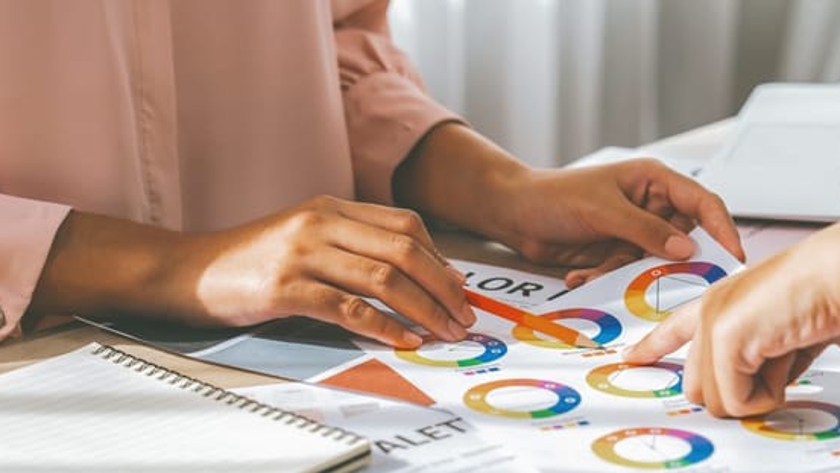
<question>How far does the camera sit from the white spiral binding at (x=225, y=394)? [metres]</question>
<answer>1.038 m</answer>
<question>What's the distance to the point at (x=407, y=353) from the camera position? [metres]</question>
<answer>1.117 m</answer>
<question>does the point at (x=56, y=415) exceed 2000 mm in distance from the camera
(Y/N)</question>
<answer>N</answer>
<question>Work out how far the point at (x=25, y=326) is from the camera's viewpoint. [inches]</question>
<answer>45.2 in</answer>
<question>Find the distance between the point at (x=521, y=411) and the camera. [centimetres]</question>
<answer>103.8 cm</answer>
